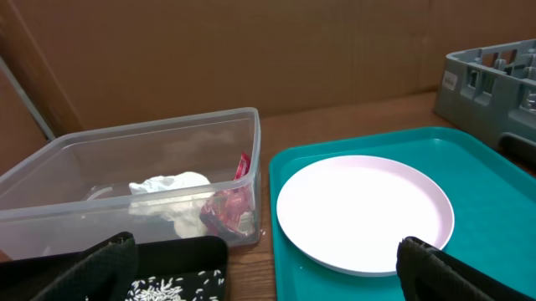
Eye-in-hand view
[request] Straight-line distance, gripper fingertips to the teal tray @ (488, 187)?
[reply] 35.2 centimeters
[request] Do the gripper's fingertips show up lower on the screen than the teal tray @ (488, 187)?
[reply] yes
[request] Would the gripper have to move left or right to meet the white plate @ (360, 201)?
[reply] right
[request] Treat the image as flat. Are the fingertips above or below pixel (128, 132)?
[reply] below
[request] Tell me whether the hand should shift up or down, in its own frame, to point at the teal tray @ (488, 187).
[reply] down
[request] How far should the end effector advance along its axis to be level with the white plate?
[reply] 20.1 centimeters
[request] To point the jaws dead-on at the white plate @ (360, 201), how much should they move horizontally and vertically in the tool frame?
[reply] right: 11.2 centimeters and down: 12.9 centimeters
